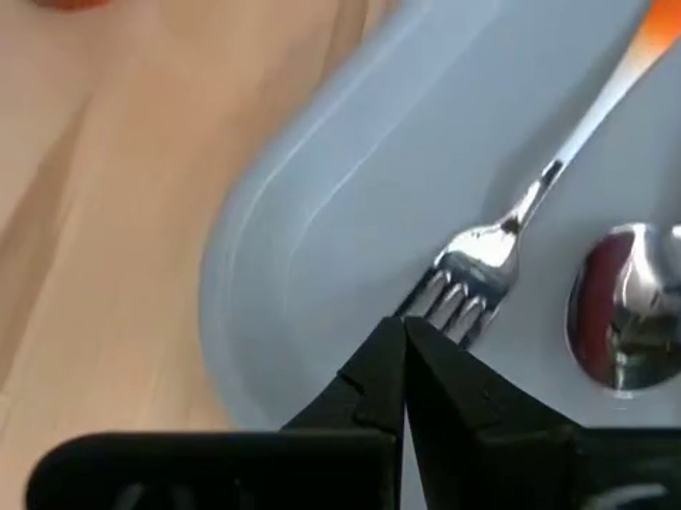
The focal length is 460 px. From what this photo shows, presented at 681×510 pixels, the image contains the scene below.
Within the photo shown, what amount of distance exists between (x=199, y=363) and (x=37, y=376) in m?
0.058

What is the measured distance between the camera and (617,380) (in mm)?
132

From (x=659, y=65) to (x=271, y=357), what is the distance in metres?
0.169

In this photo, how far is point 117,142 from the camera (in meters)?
0.183

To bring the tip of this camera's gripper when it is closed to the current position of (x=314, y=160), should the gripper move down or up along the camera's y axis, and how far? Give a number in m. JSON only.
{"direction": "up", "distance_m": 0.050}

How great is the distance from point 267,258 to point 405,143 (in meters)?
0.064

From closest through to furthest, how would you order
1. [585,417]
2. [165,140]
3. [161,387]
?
[585,417]
[161,387]
[165,140]

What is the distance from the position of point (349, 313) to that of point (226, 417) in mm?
52

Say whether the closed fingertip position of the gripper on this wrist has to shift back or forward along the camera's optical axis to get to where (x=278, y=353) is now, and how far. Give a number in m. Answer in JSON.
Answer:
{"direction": "forward", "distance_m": 0.032}

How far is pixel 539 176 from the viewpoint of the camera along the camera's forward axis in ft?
0.506

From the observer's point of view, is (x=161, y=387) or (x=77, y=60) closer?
(x=161, y=387)

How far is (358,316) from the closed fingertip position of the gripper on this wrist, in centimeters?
4.2

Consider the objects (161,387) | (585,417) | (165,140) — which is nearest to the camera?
(585,417)

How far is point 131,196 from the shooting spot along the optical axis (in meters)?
0.176

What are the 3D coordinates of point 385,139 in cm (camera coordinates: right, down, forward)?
(1.6, -4.1, 16.5)

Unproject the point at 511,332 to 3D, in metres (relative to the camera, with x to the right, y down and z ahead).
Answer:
(0.054, 0.024, 0.142)

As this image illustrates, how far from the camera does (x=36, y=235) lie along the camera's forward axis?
176mm

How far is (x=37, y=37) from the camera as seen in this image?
20.3cm

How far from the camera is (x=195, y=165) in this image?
17.6 cm

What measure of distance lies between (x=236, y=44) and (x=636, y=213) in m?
0.163

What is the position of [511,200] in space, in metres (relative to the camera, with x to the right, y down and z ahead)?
(0.058, -0.018, 0.153)

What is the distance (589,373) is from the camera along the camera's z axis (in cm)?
13.4

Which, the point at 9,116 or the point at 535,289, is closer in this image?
the point at 535,289

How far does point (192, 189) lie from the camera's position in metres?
0.173

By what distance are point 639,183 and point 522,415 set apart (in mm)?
125

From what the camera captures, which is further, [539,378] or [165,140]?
[165,140]

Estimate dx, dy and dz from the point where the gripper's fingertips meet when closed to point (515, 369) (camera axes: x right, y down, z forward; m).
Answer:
(0.038, 0.016, 0.030)
